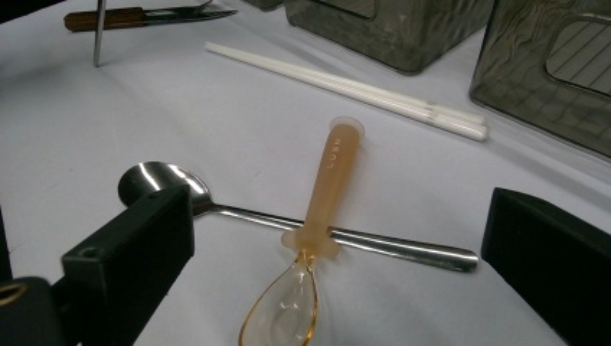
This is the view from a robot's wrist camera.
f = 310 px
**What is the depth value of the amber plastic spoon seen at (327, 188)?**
Around 6.3in.

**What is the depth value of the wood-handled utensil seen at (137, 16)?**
Around 13.7in.

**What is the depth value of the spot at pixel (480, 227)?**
Around 5.6in.

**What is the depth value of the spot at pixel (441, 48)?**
Around 8.8in.

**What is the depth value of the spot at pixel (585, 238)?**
Around 2.3in.

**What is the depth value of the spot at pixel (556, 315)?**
Around 2.6in.

